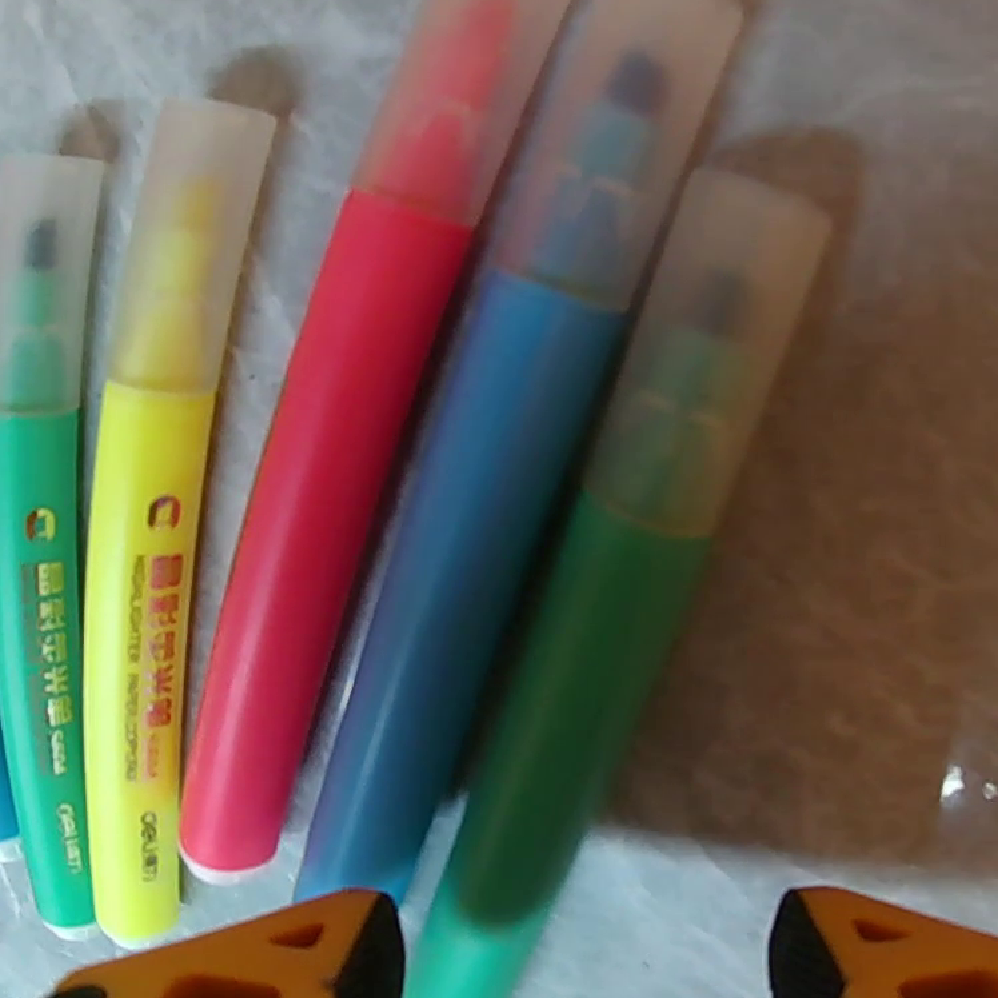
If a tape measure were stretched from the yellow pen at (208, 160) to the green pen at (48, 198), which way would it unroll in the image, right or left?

Left.

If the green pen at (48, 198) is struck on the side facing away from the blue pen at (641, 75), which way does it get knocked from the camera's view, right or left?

Right.

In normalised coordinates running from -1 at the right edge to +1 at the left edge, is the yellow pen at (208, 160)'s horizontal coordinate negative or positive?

Positive.

